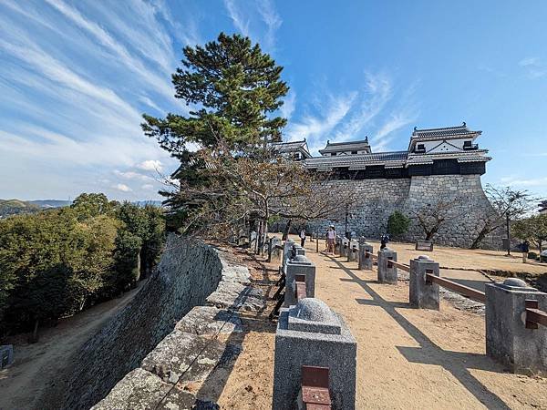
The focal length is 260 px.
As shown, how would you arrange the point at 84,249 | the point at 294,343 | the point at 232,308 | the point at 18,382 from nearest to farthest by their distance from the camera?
the point at 294,343 < the point at 232,308 < the point at 18,382 < the point at 84,249

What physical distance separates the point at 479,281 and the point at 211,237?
9.19 metres

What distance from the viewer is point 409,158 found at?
20766 mm

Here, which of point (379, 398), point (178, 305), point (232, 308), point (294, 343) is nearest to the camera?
point (294, 343)

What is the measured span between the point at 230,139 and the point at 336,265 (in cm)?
625

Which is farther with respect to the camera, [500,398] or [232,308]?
[232,308]

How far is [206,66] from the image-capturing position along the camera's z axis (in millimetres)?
12578

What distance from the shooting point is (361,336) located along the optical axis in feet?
11.2

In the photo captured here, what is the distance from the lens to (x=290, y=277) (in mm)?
3545

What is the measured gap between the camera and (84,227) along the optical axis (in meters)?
17.0

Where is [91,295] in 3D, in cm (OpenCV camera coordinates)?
(-1213, 605, 1728)

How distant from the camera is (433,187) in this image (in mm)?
20109

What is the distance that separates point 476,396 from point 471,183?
69.9 feet

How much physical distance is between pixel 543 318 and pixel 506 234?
20.2 metres

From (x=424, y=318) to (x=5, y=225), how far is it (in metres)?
17.9

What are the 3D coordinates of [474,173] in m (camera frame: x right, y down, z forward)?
(14.73, -2.30, 18.98)

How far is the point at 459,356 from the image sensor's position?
298 centimetres

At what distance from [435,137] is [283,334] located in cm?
2997

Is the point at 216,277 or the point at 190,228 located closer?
the point at 216,277

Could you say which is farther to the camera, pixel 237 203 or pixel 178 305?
pixel 237 203

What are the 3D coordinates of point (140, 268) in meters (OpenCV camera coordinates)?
(-12.26, 5.86, 23.95)

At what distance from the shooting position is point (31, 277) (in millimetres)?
12719

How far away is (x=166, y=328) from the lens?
6.52 m
